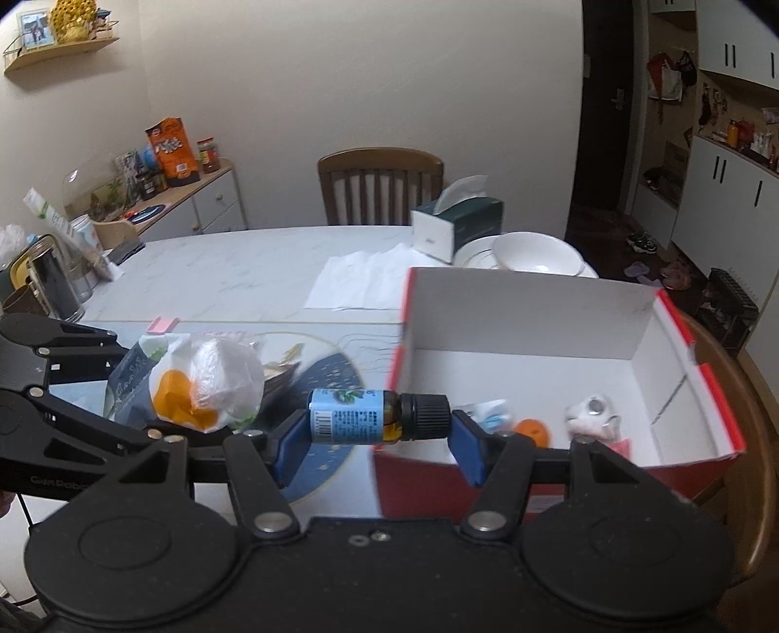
<question>Should the camera swing left or right to carry the bowl near (526, 251) away from the centre of the view?</question>
<answer>left</answer>
<question>Suppose you stand behind the camera facing the same way. Which shoulder, right or left, is the bowl near (526, 251) closer to?</question>
<answer>right</answer>
